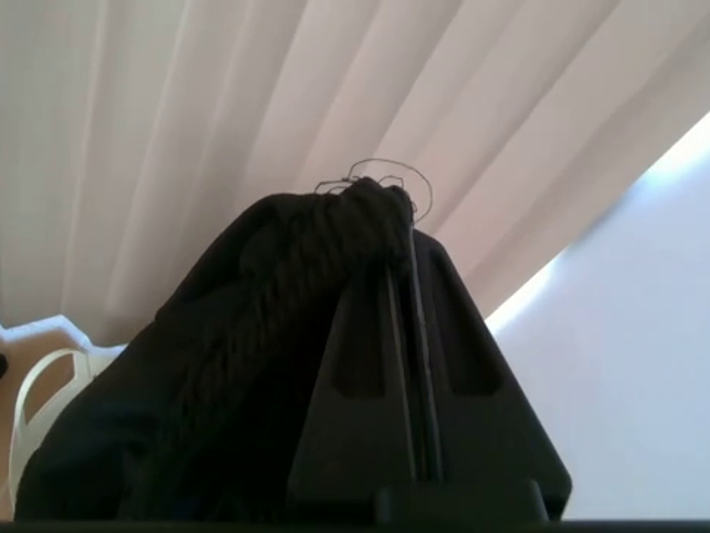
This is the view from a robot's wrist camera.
Taking depth into account, the spot at column 157, row 242 and the spot at column 181, row 92 are 13 inches apart.
Seen from the camera, the spot at column 157, row 242 lies at a depth of 38 inches.
The camera sees the spot at column 506, row 310 at a depth of 41 inches.
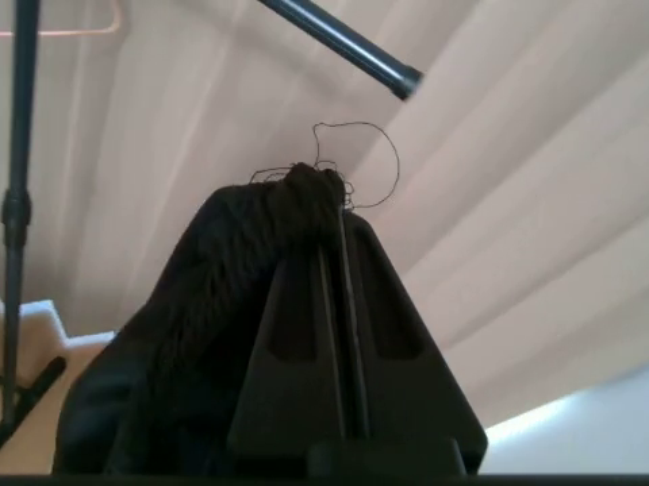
Taking depth into account, the spot at column 219, row 270 and the spot at column 16, row 104 are 16 inches apart.
Seen from the camera, the spot at column 219, row 270 lies at a depth of 4 inches.
The camera sees the spot at column 599, row 292 at a depth of 30 inches.
